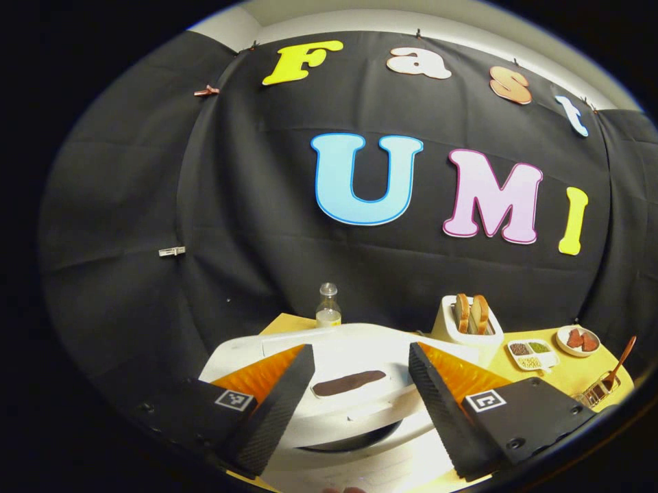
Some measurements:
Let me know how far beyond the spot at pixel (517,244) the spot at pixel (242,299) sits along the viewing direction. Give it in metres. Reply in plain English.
The spot at pixel (242,299) sits 0.249 m further back.
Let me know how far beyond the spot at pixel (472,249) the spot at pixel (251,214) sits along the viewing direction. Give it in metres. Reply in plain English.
The spot at pixel (251,214) sits 0.131 m further back.
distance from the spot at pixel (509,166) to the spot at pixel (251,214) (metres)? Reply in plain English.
My estimate is 0.844 m.
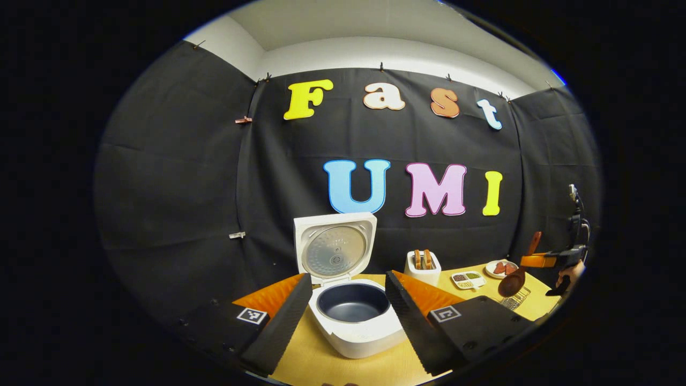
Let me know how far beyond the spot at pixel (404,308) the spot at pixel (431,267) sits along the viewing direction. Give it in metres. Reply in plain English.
The spot at pixel (431,267) sits 0.434 m further back.
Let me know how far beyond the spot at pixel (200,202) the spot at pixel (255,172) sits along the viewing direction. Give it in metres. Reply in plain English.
The spot at pixel (255,172) sits 0.296 m further back.
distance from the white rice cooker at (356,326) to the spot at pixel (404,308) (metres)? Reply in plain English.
My estimate is 0.326 m.
